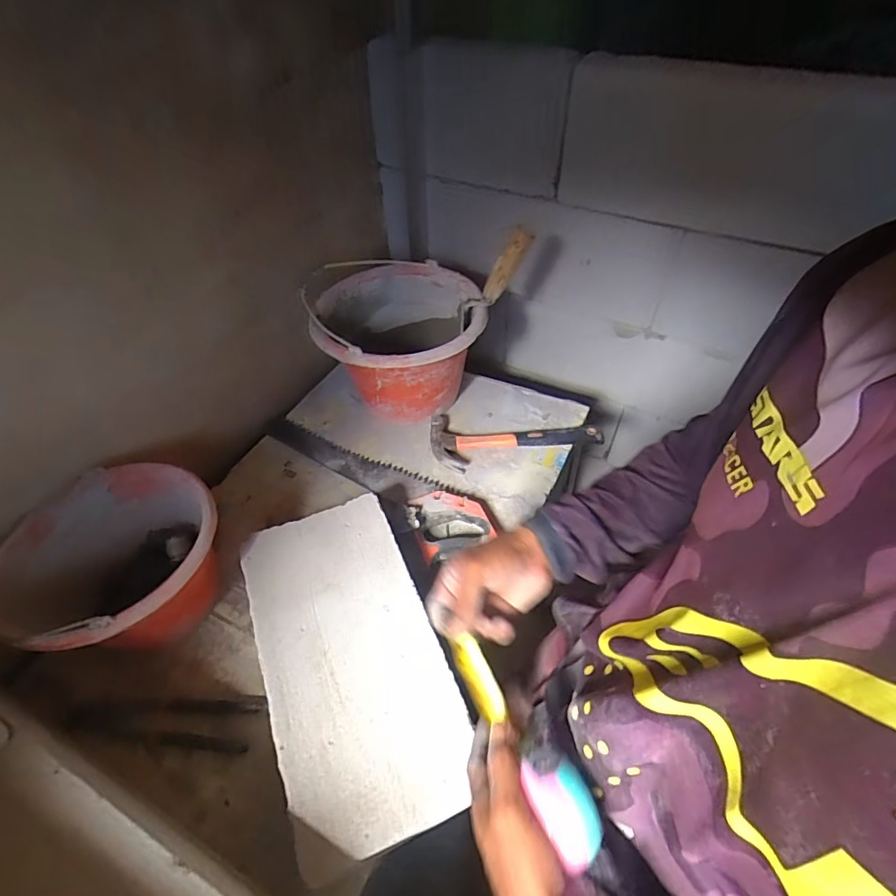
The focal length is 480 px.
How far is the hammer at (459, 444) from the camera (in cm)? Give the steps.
Opposite edges: (430, 429), (601, 443)
Real size parallel to the image plane ≈ 30.0 cm
Size in the image = √((601 − 430)² + (443 − 429)²) = 172 px
Distance from the camera = focal length × real size / size in the image = 480 × 30.0 / 172 = 83.7 cm
